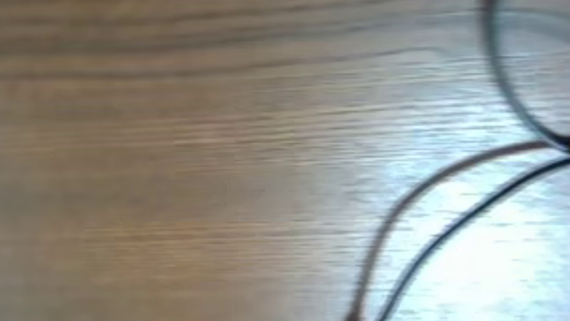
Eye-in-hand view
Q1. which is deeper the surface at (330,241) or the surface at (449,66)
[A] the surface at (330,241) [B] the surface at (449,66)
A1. A

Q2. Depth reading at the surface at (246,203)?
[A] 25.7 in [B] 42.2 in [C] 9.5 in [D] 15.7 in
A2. C

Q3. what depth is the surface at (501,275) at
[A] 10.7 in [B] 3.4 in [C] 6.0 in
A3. A

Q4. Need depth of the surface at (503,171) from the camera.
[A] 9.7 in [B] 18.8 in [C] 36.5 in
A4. A

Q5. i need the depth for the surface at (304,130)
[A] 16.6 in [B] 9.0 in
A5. B

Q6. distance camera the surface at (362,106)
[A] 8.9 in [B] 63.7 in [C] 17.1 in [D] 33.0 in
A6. A

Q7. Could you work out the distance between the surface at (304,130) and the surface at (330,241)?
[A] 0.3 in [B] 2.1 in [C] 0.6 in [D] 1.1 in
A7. B

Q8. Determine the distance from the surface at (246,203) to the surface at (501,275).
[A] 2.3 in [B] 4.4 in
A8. B

